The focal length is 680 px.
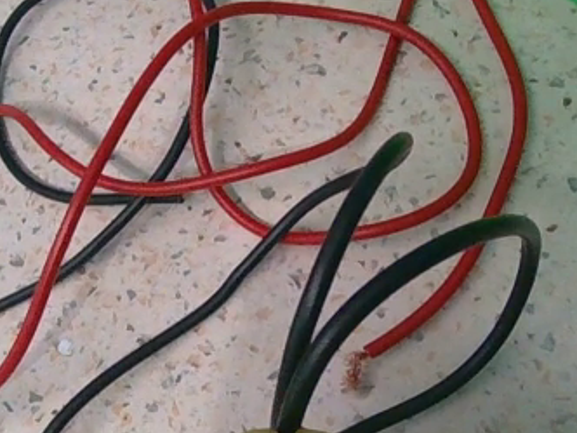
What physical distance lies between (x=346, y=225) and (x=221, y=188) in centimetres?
7.6

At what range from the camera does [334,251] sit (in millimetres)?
98

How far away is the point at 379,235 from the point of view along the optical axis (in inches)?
5.99

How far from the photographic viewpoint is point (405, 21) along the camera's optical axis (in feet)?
0.58

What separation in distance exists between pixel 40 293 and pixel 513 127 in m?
0.12

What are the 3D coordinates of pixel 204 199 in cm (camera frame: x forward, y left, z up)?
(17.3, 2.1, 0.4)

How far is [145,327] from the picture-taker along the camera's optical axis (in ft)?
0.53

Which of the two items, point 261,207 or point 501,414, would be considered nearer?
point 501,414

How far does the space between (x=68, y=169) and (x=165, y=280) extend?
0.04 metres

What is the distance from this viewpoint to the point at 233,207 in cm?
16.6

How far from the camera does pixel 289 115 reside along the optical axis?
0.578 ft

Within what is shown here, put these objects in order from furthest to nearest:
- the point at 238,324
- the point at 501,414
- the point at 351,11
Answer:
the point at 351,11, the point at 238,324, the point at 501,414

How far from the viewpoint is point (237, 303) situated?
0.16 metres

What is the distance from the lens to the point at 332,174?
16.6cm

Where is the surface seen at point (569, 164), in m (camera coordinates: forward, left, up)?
(0.151, -0.062, 0.012)

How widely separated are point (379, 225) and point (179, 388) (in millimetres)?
58

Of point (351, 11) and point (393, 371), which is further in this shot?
point (351, 11)
